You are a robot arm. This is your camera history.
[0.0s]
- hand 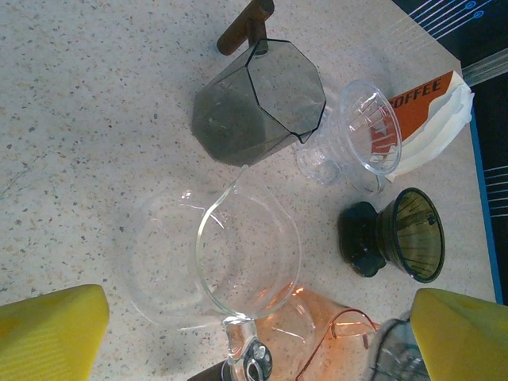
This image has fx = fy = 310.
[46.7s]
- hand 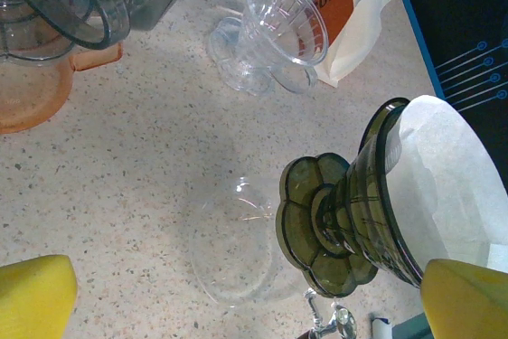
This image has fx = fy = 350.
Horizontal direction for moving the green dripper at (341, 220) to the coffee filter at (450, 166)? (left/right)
right

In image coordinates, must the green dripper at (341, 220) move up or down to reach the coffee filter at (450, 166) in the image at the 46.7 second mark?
up

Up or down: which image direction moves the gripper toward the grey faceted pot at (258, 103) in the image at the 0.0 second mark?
up

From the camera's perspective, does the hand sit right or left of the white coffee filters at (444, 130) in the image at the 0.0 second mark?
left

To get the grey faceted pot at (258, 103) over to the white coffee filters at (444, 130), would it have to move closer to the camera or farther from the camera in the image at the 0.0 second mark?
farther

